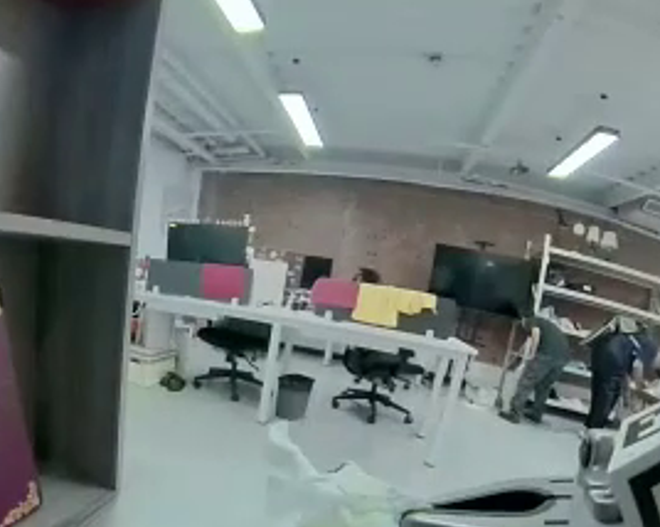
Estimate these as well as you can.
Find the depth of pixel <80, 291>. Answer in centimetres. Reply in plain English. Looking through the camera, pixel <80, 291> is about 31.6 cm away.
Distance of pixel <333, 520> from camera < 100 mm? No
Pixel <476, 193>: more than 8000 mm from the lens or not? No
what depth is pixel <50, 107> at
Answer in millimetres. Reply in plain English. Seen from the camera, pixel <50, 107> lies at a depth of 328 mm.
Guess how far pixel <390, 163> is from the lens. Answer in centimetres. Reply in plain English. The distance between the lens and pixel <390, 163> is 517.9 cm.
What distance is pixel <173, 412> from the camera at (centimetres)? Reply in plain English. Pixel <173, 412> is at a depth of 218.8 cm.
